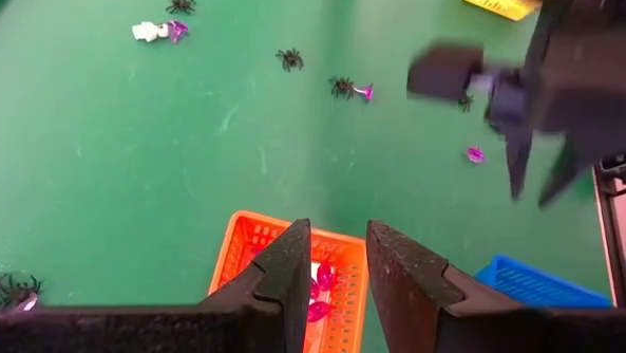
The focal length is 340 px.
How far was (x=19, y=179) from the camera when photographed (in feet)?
0.96

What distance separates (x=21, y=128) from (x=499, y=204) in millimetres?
489

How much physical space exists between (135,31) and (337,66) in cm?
22.7

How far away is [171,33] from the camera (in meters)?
0.38

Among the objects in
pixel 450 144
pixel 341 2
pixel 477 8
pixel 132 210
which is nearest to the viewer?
pixel 132 210

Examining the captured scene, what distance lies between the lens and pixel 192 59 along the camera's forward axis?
14.62 inches

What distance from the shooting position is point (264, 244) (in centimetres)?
30.2

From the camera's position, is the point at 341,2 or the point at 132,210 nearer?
the point at 132,210

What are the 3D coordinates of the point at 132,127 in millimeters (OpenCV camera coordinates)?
(-177, -48, 331)

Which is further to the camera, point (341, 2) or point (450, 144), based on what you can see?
point (341, 2)

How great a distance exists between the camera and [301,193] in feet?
1.12

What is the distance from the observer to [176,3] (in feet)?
1.29

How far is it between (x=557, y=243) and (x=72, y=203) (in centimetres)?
49.1

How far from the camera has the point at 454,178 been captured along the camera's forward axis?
1.253 feet

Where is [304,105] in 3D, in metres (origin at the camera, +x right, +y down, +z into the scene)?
(-0.010, -0.079, 0.379)

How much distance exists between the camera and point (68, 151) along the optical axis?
0.31 metres

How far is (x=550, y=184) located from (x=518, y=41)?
0.35 metres

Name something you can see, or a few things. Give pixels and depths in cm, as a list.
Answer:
- orange tray (250,244): 30.5 cm
